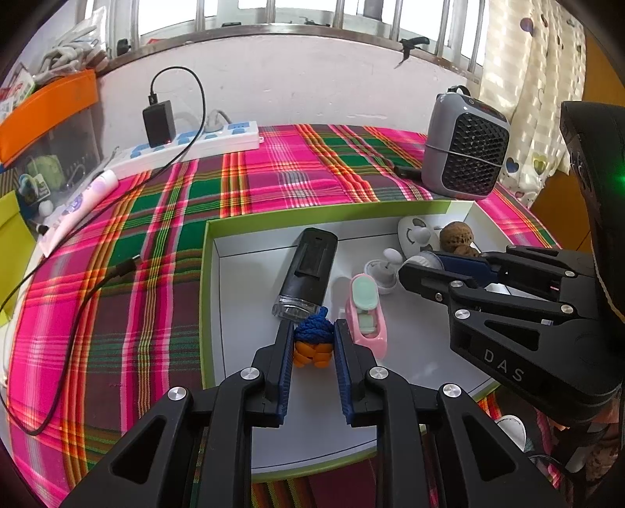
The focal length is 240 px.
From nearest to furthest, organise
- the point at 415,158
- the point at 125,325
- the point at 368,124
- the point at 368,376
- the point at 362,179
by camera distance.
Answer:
the point at 368,376 < the point at 125,325 < the point at 362,179 < the point at 415,158 < the point at 368,124

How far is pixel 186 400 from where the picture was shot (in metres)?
0.061

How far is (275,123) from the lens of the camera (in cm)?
44.0

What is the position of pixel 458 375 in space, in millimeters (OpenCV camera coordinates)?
(92, 69, 119)

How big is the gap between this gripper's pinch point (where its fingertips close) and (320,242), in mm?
57

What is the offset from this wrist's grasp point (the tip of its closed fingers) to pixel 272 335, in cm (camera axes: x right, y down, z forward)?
(-2.3, 0.5, 0.3)

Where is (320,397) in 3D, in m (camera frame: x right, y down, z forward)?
(0.004, 0.069, 0.112)

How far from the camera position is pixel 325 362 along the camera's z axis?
0.115m

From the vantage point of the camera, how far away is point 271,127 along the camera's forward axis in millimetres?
385

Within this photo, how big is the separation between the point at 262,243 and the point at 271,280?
0.028 m

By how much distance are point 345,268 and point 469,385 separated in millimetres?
120

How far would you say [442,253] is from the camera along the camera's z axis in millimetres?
145

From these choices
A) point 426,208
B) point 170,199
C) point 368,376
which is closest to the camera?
point 368,376

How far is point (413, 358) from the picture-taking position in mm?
128

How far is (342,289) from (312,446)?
99 mm

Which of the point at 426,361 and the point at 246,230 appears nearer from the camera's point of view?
the point at 426,361

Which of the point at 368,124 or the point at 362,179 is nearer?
the point at 362,179

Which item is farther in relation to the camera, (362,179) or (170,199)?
(362,179)

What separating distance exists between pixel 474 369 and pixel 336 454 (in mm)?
102

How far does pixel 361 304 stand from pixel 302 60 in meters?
0.486

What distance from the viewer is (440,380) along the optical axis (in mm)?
118

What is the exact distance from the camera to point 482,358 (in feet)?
0.235

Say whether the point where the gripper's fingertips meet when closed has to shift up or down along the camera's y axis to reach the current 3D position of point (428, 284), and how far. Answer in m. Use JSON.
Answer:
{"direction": "up", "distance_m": 0.024}

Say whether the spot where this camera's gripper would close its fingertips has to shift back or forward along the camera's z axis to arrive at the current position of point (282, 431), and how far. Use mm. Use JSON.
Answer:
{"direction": "back", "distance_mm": 32}

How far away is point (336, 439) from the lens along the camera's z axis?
3.83 inches

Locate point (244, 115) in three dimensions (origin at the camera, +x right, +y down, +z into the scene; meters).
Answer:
(-0.138, -0.307, 0.409)

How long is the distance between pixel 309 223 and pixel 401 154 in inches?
10.82
